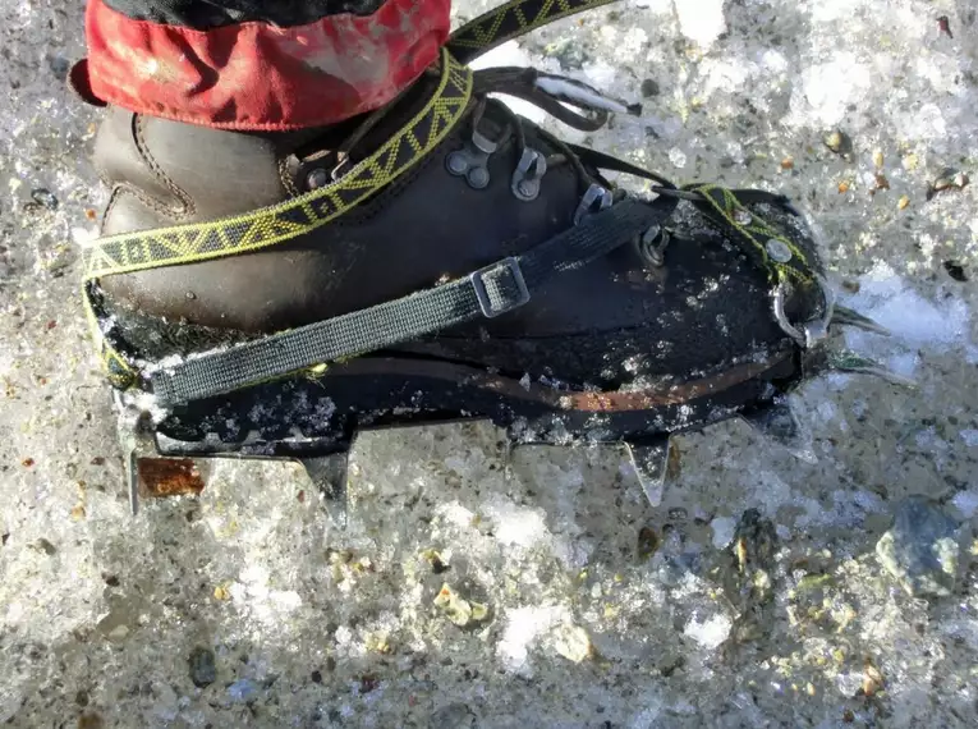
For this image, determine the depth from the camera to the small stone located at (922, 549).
681 mm
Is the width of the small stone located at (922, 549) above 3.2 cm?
Yes
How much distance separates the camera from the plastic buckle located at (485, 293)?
536 mm
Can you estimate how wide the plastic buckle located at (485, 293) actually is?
22 mm
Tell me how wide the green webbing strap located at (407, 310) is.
16 mm
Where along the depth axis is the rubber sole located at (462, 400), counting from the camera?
586 mm
